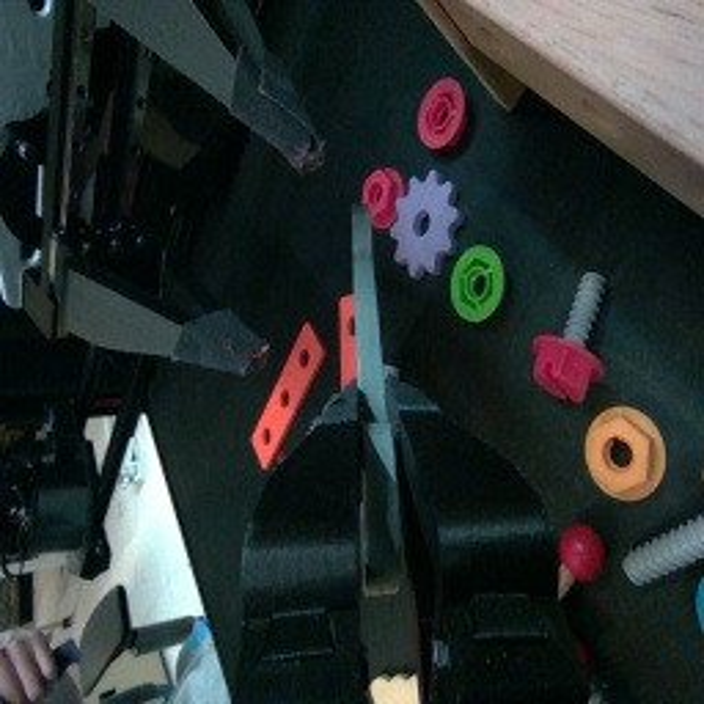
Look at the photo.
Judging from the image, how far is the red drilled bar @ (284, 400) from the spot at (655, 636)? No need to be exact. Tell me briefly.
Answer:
About 28 cm, straight-line.
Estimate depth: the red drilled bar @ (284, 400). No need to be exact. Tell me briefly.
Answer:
Somewhere near 38 cm.
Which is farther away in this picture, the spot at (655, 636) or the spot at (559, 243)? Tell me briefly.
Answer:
The spot at (559, 243), I'd say.
